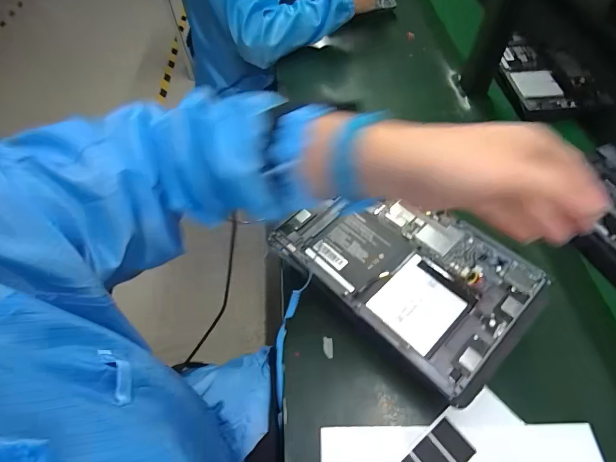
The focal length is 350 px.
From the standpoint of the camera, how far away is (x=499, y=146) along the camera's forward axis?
0.200m

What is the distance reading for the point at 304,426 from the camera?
1.242ft

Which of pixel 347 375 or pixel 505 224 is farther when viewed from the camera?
pixel 347 375

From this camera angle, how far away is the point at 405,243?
404 millimetres

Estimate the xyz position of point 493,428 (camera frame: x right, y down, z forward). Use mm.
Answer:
(190, 203, 363)

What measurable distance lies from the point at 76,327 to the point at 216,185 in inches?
5.78

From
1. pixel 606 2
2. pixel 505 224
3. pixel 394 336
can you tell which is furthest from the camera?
pixel 606 2

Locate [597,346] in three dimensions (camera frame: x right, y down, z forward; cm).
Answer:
(40.2, 16.0, 49.1)

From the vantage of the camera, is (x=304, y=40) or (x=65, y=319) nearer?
(x=65, y=319)

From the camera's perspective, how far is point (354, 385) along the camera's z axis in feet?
1.314

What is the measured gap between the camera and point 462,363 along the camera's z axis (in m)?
0.327

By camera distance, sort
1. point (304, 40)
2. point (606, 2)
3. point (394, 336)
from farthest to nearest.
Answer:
point (606, 2) → point (304, 40) → point (394, 336)

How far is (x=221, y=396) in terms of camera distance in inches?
20.59

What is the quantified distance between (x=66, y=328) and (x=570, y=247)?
0.587m

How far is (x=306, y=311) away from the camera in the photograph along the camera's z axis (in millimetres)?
443

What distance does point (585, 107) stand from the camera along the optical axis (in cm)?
62.9

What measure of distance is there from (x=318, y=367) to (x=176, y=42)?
99.63 inches

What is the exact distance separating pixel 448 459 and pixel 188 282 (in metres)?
0.448

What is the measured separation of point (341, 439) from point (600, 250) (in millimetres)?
406

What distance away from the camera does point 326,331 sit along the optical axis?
17.12 inches

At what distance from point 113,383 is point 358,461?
10.00 inches

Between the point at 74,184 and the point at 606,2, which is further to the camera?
the point at 606,2

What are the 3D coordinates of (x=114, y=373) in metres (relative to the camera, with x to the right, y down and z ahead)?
(-0.131, 0.096, 0.239)
